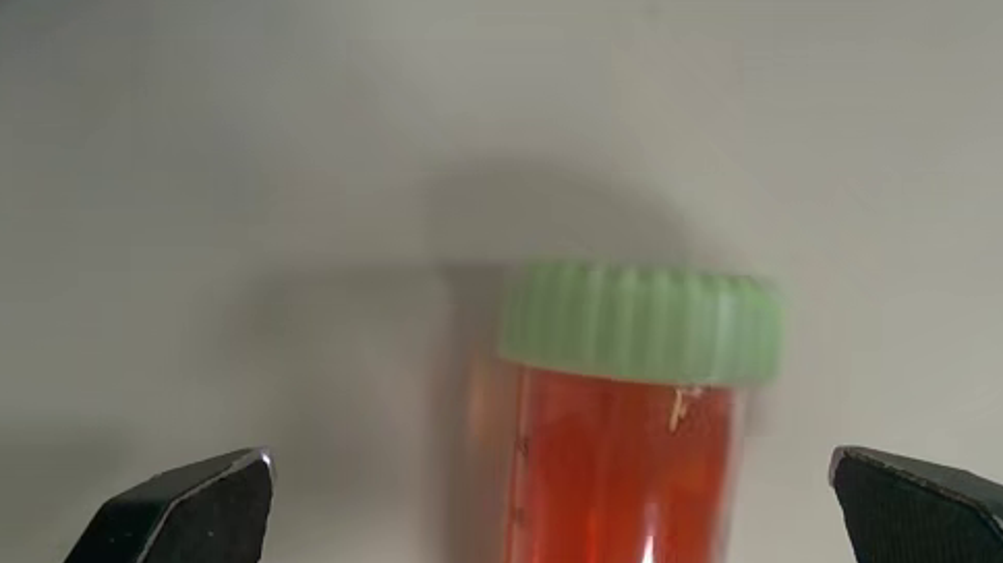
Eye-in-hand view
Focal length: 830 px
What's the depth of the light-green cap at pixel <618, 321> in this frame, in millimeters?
Somewhere near 97 mm.

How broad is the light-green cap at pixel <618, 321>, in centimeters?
Around 1.3 cm, I'd say.

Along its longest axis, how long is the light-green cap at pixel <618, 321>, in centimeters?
My estimate is 3.6 cm.

